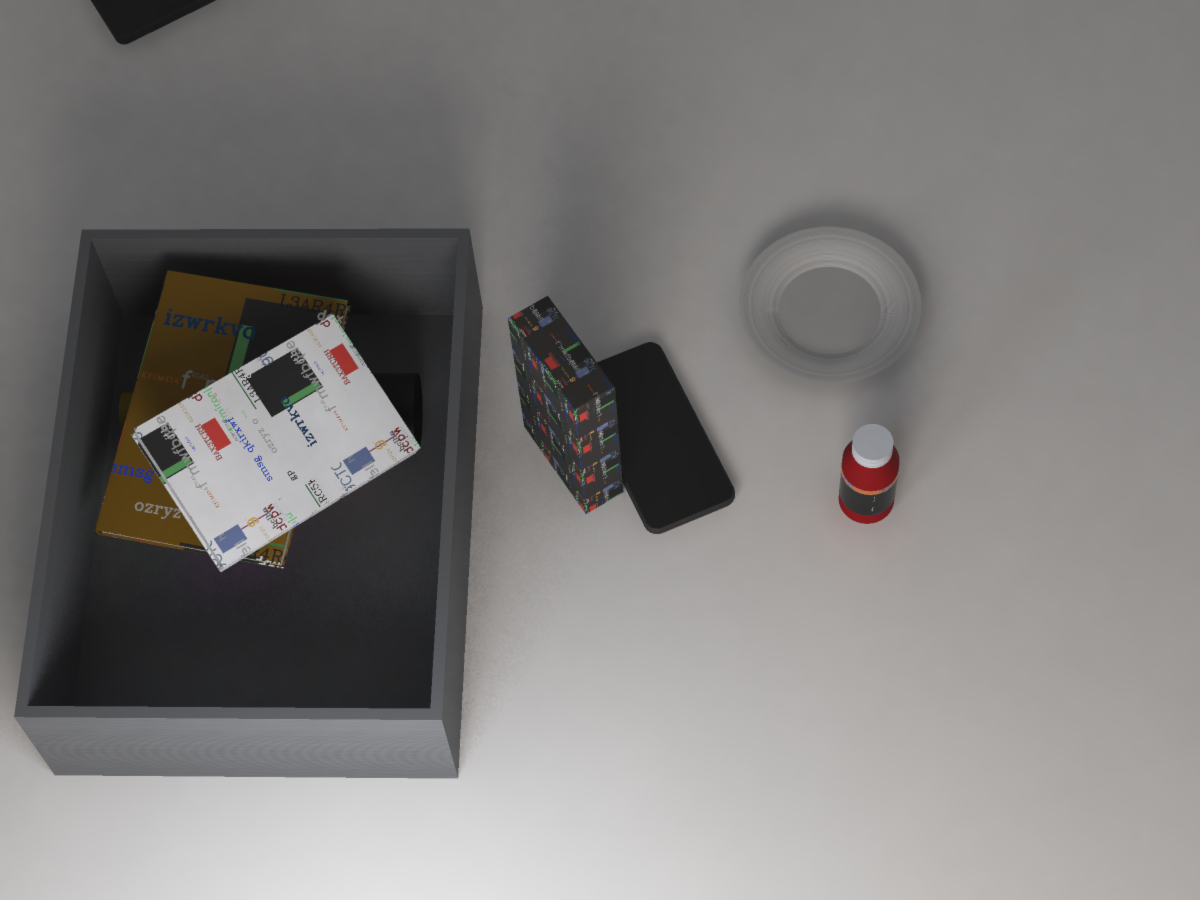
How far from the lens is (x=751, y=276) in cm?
200.4

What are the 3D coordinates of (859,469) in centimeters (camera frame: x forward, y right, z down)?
(185.1, 19.2, 1.4)

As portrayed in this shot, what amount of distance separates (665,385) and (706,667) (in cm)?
23.8

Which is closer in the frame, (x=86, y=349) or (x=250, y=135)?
(x=86, y=349)

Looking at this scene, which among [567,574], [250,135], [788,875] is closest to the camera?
[788,875]

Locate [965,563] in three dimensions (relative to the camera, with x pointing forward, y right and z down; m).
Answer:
(1.897, 0.277, 0.086)

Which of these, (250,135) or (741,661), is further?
(250,135)

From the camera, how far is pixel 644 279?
6.639ft

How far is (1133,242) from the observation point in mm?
2019

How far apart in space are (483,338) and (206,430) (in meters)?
0.274

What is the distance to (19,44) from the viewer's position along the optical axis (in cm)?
215.8

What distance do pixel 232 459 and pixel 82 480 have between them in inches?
5.66

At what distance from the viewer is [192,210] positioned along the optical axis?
207.3 centimetres

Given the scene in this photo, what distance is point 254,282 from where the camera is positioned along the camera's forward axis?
1.975m

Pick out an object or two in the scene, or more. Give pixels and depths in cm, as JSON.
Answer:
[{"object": "phone", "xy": [663, 443], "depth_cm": 194.6}, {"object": "box", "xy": [567, 404], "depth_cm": 178.6}]

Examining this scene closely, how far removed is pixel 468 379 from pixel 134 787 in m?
0.393

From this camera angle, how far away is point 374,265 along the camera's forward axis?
1.947m

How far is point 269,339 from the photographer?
6.212ft
